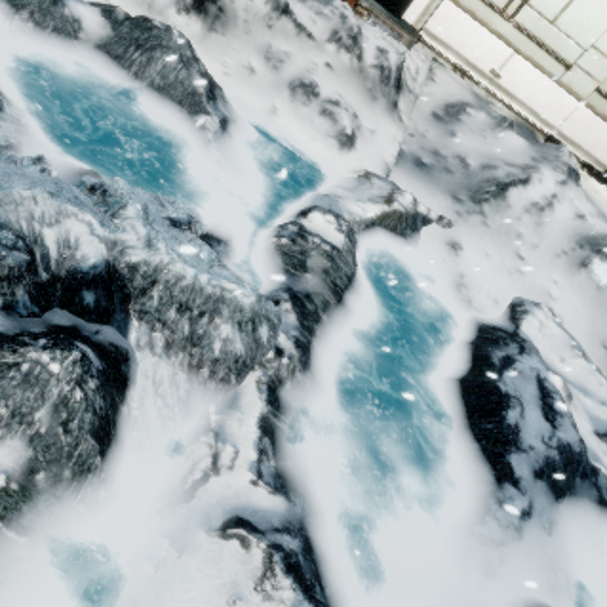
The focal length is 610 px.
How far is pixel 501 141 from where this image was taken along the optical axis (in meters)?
11.0

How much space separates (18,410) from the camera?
3.38m

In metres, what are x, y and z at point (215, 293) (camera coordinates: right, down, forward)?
(-0.70, -0.08, 4.85)

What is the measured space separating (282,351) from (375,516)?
61.6 inches

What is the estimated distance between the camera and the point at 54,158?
5.55 m

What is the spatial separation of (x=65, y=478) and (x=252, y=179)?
4531mm

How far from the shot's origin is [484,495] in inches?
228

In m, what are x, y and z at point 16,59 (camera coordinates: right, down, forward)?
(-3.07, -2.61, 6.35)

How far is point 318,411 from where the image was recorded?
547cm

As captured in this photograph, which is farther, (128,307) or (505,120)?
(505,120)

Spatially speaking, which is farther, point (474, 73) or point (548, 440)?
point (474, 73)

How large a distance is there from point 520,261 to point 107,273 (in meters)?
6.87

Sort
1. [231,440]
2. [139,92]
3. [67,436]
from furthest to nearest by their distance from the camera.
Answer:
1. [139,92]
2. [231,440]
3. [67,436]

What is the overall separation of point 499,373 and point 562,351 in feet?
7.11

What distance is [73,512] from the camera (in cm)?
368

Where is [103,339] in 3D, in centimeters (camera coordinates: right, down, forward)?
(-141, 25, 431)

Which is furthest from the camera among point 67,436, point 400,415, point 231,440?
point 400,415

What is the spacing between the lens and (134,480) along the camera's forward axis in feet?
13.6

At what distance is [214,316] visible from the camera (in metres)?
4.84

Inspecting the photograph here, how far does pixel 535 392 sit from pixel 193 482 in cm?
435

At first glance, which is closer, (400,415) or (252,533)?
(252,533)

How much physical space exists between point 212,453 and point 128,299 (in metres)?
1.31

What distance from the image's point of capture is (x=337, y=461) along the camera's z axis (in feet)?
17.6
